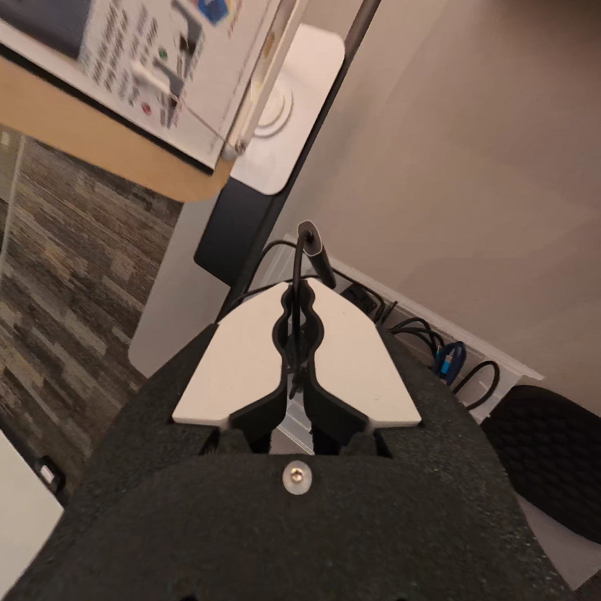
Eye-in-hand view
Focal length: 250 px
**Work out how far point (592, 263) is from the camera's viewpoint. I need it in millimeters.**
Roughly 279 millimetres

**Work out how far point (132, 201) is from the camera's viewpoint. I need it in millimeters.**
Roughly 1466 millimetres

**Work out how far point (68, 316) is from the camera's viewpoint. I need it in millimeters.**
Roughly 1773 millimetres

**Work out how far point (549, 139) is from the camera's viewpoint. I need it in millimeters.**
Roughly 282 millimetres

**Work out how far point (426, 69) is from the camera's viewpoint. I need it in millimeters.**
Roughly 316 millimetres

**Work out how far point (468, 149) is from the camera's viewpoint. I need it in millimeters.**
Roughly 309 millimetres

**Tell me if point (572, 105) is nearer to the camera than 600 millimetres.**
Yes

